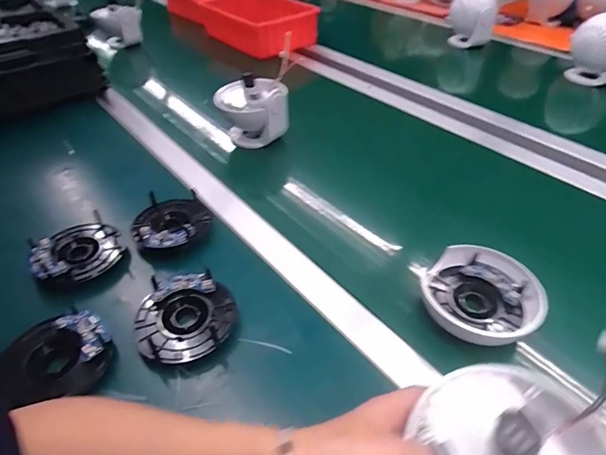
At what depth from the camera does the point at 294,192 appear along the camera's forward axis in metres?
0.73

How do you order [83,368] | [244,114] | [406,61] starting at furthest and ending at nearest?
[406,61] → [244,114] → [83,368]

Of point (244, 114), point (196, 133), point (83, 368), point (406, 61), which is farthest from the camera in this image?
point (406, 61)

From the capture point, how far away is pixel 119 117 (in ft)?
2.50

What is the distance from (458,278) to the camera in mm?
457

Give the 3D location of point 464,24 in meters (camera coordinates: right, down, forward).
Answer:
(0.401, -0.505, 1.007)

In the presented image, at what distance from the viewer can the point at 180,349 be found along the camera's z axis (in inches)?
15.38

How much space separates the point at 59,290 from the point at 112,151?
0.33m

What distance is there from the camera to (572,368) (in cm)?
78.7

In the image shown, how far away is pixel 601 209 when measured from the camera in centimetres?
76.1

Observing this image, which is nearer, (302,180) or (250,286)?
(250,286)

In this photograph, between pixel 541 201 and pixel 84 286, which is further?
pixel 541 201

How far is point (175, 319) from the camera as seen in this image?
1.383ft

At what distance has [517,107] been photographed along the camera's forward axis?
1278 mm

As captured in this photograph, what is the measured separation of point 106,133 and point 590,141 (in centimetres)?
120.2

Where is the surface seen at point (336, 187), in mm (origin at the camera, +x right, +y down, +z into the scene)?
(68, -80, 813)

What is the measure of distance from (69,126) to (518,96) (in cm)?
123.4

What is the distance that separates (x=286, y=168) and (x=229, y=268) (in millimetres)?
324

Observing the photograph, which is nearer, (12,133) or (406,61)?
(12,133)

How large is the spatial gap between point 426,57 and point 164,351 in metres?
1.38

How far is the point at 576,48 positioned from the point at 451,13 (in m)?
0.31

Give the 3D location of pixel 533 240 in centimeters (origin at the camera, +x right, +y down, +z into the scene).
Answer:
(47.2, 2.6, 82.7)

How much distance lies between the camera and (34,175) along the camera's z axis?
0.70 meters
